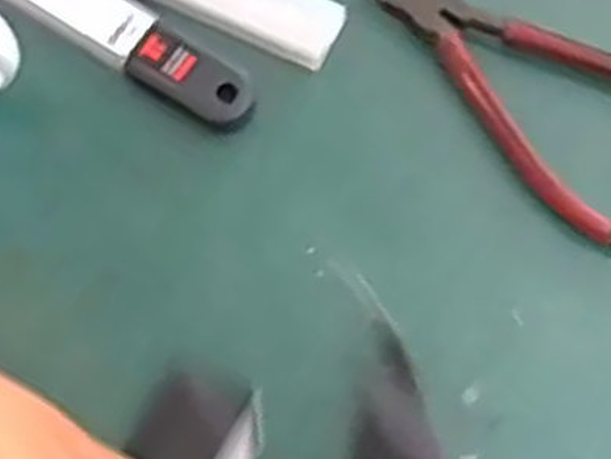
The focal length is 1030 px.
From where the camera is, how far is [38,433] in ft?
0.774

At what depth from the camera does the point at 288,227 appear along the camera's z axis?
0.384 metres

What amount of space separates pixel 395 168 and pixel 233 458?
0.401 ft

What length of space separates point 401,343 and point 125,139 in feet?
0.428

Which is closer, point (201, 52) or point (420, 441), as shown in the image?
point (420, 441)

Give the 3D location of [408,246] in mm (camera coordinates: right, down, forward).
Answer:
(38, 6, 380)

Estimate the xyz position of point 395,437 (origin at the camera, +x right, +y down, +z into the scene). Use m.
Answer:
(0.032, 0.074, 0.360)

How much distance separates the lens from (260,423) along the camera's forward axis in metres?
0.362

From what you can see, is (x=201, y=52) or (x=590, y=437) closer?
(x=590, y=437)

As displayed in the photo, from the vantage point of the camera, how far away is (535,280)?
376 millimetres

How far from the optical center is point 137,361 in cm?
36.9

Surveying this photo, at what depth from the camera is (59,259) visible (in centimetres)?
38.9

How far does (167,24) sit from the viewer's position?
0.402 meters

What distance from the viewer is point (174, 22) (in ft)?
1.322

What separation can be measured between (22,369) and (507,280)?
18.0 cm

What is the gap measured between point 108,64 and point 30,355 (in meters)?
0.114

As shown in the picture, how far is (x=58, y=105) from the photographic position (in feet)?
1.330

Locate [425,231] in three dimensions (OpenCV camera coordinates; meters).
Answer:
(0.044, 0.001, 0.381)

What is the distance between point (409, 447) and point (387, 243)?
75 millimetres

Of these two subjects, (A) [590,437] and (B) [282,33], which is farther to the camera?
(B) [282,33]
